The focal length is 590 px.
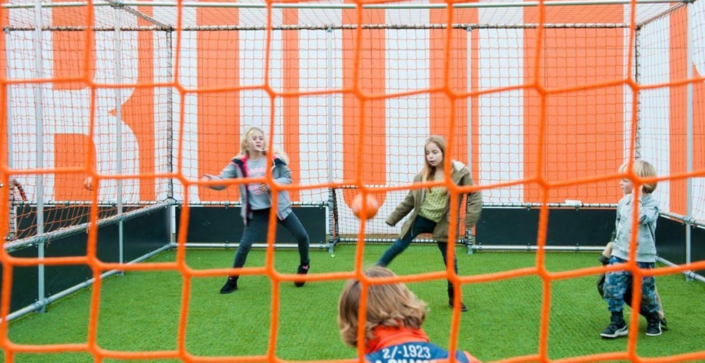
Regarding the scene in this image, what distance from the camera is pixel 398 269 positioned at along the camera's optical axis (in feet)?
15.6

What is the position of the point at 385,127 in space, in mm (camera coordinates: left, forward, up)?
(-334, 6067, 554)

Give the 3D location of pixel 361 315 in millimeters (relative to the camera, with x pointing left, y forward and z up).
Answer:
(-23, 1486, -338)

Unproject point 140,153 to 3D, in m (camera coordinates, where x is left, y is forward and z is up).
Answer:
(2.03, 5.68, 0.26)

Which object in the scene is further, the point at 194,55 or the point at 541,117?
the point at 194,55

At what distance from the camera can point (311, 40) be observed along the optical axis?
20.6 ft

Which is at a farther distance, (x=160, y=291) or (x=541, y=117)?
(x=160, y=291)

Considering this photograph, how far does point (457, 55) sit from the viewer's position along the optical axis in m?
5.93

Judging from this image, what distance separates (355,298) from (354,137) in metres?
4.57

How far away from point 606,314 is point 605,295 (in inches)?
19.7

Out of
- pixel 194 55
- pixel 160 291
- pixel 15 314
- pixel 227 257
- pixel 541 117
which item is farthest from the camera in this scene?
pixel 194 55

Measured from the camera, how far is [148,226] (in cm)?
516

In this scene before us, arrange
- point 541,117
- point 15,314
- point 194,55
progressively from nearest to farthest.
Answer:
point 541,117 → point 15,314 → point 194,55

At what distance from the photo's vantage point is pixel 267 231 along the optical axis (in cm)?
498

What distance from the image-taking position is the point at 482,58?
5639 mm

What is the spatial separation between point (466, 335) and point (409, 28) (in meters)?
2.86

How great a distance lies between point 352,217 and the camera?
604cm

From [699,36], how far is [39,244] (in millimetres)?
5006

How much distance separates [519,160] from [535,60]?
14.8 ft

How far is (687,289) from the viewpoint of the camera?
3.95 metres

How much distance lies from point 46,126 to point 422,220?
4191 mm

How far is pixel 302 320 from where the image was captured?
330 cm

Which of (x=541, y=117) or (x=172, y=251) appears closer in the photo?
(x=541, y=117)
